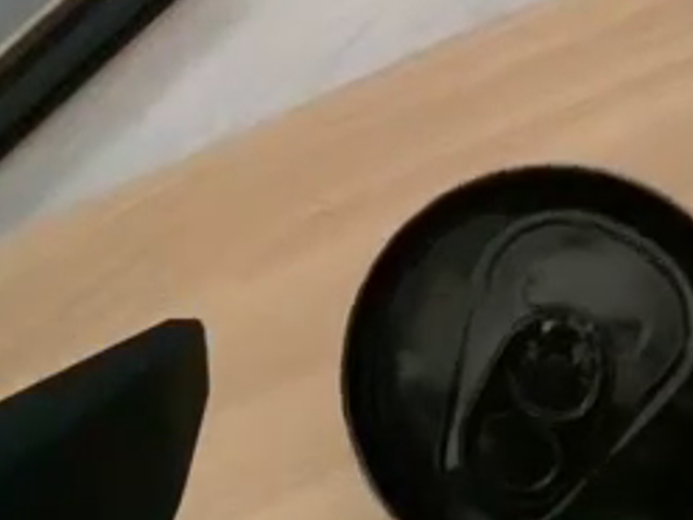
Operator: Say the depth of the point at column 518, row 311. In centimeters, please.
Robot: 11.8
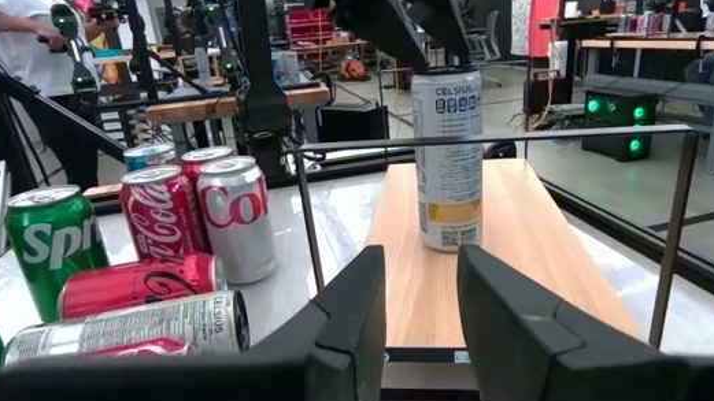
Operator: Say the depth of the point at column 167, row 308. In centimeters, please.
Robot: 33.4
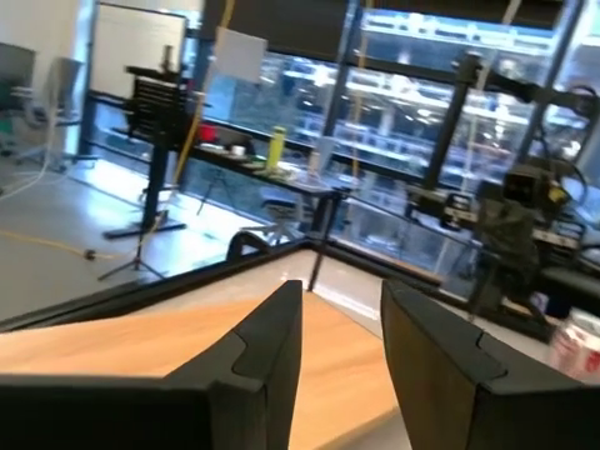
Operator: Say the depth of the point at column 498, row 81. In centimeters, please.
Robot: 113.6
